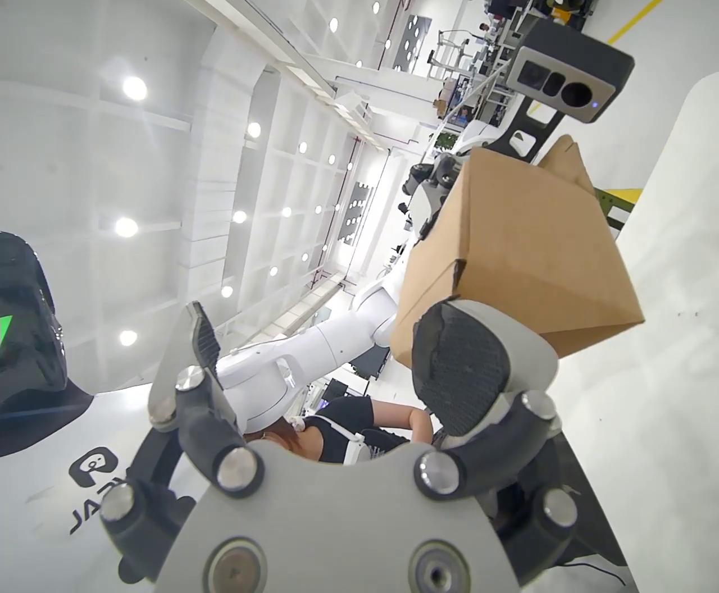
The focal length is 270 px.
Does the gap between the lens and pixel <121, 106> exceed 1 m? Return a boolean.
True

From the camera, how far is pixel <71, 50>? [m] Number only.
2.315

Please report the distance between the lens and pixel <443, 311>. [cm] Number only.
9.2

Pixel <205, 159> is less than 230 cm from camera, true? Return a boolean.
False

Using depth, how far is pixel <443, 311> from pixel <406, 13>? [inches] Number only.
310.8

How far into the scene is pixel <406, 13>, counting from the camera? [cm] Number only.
528.9

